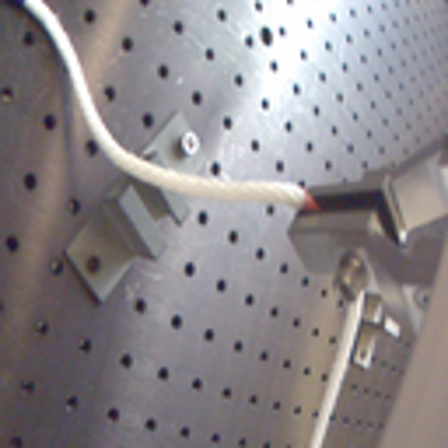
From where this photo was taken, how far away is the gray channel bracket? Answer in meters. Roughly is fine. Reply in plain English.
The gray channel bracket is at a depth of 0.18 meters.
